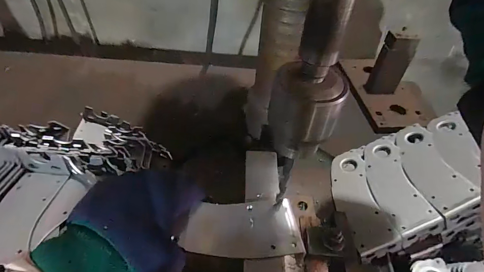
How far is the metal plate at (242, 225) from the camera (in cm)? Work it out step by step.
Edges: (178, 239), (300, 232)
Physical size ≈ 12.3 cm
Apparent size = √((300 − 178)² + (239 − 232)²) = 122 px
Focal length ≈ 300 px
Depth = focal length × physical size / apparent size = 300 × 12.3 / 122 = 30.2 cm
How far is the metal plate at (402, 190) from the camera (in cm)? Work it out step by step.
Edges: (367, 144), (422, 230)
Physical size ≈ 16.1 cm
Apparent size = √((422 − 367)² + (230 − 144)²) = 102 px
Depth = focal length × physical size / apparent size = 300 × 16.1 / 102 = 47.4 cm
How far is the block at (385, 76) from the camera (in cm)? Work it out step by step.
Edges: (387, 31), (408, 125)
Physical size ≈ 23.9 cm
Apparent size = √((408 − 387)² + (125 − 31)²) = 96 px
Depth = focal length × physical size / apparent size = 300 × 23.9 / 96 = 74.7 cm
